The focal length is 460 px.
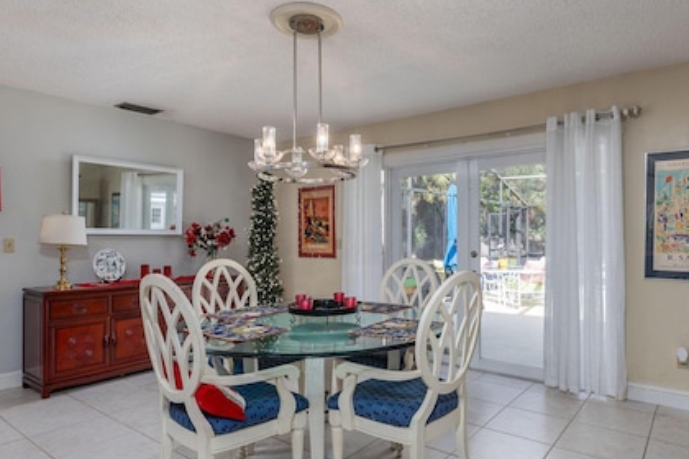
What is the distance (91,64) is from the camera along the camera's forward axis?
3.42 metres

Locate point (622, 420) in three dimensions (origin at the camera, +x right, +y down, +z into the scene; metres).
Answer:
(1.85, 1.27, 2.92)

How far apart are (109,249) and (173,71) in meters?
1.89

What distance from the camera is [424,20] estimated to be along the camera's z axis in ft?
8.48

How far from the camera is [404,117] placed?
461 cm

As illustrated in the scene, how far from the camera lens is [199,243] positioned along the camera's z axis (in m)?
4.97

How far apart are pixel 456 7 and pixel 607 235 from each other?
6.58 feet

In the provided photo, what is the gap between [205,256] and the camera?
204 inches

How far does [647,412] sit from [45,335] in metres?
4.43

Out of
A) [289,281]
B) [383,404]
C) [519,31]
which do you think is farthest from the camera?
[289,281]

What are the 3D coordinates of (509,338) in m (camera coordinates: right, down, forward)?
(1.53, 1.01, 4.14)

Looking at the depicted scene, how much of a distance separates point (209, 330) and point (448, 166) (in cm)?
283

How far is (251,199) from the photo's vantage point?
18.0 ft

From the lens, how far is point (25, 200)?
4056 millimetres

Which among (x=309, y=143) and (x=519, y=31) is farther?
(x=309, y=143)

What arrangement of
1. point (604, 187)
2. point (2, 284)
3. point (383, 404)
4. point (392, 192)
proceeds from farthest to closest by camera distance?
1. point (392, 192)
2. point (2, 284)
3. point (604, 187)
4. point (383, 404)

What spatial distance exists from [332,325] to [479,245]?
82.3 inches

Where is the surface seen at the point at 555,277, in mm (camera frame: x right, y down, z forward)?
(1685, 385, 3549)

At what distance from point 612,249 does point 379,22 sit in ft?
7.53

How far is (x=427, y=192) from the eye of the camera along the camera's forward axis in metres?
4.51

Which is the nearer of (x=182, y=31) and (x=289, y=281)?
(x=182, y=31)

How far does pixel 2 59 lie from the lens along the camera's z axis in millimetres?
3381

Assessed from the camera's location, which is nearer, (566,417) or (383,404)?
(383,404)
